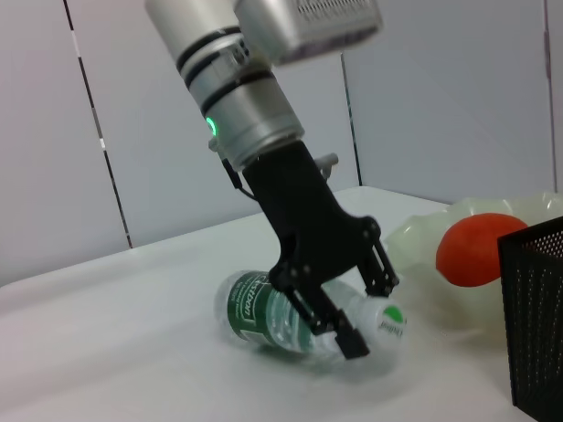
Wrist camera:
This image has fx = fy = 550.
The camera sees the bottle @ (272, 314) at a depth of 40.7 cm.
Seen from the camera, point (440, 398) lies at a depth of 35.7 cm.
Comparing point (529, 211) and point (443, 91), the smaller distance from the camera belongs to point (529, 211).
Along the camera's viewing axis, point (42, 65) is 78.3 cm out.
From the viewpoint of this photo, point (180, 397) is 41.7 cm away.
When point (90, 363) and point (302, 287) are compared by camera distance, the farther is point (90, 363).
Straight-line distance, point (440, 398) to the bottle @ (272, 314): 12.7 cm.
